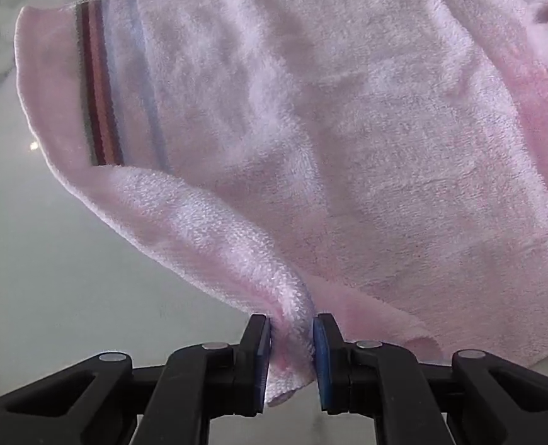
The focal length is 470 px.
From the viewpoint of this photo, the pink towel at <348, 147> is 27 centimeters away.
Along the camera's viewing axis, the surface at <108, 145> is 25 centimeters out.
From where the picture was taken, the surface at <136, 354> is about 21 centimeters away.
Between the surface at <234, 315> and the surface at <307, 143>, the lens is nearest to the surface at <234, 315>.
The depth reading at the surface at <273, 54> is 29 centimeters.
